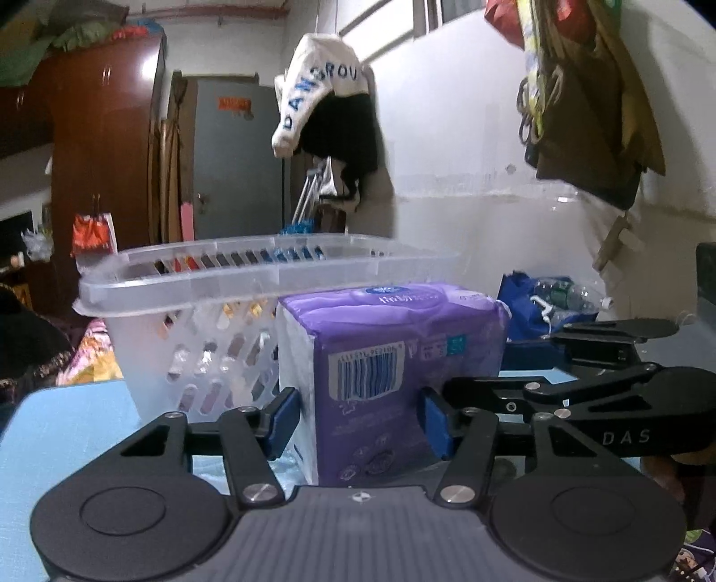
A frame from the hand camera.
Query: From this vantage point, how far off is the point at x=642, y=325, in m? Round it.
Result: 0.17
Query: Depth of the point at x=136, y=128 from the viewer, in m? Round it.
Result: 1.61
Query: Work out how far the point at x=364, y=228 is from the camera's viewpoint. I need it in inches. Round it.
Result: 60
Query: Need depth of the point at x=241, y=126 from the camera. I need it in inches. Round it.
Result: 88
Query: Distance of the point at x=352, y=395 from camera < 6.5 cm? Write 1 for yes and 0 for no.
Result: 0
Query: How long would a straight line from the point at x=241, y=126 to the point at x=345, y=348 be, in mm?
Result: 2773
